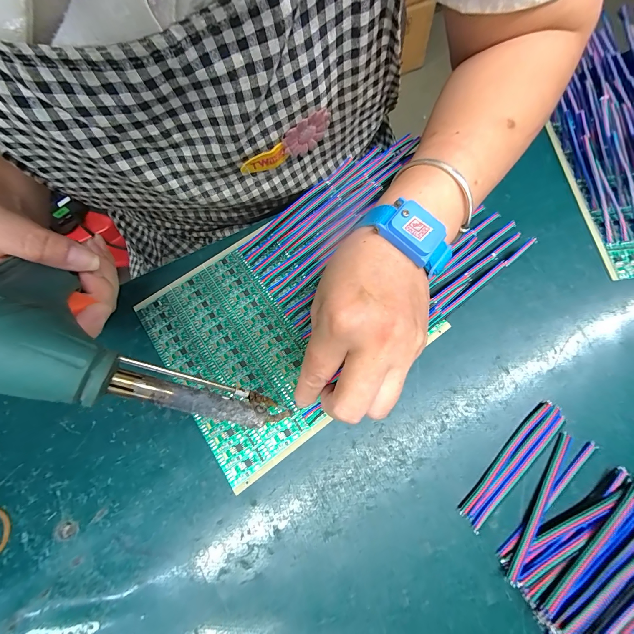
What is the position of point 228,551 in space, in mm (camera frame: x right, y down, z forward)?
(-56, 150, 187)

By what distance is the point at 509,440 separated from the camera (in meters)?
0.196

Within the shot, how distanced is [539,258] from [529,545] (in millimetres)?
203

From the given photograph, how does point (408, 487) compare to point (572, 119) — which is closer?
point (408, 487)

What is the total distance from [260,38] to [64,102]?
10.2 centimetres

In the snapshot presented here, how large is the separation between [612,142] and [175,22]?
34.5 cm

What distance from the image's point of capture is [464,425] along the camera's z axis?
201 mm

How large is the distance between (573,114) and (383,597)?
1.365 feet

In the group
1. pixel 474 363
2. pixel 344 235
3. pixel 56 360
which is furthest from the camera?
pixel 344 235

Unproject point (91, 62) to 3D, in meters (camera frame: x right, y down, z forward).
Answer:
(-0.101, -0.114, 0.128)

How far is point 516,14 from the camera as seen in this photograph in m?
0.178

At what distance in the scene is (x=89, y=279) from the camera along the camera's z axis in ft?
0.621

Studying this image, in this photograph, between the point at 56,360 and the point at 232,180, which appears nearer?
the point at 56,360

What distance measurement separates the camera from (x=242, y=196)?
9.00 inches

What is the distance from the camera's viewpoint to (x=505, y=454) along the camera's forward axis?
0.635 feet

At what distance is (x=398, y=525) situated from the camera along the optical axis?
0.186 m

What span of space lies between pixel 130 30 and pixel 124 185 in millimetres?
109

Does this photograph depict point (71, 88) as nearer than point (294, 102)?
Yes

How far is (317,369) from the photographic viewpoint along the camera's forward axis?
162 millimetres

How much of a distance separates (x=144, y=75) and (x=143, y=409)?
20.6 centimetres

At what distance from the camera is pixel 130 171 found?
0.184m

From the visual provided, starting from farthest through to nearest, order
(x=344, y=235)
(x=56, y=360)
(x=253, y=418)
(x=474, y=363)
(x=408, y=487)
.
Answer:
(x=344, y=235), (x=474, y=363), (x=408, y=487), (x=253, y=418), (x=56, y=360)

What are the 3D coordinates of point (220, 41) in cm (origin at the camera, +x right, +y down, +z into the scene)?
(-4.6, -13.1, 13.4)
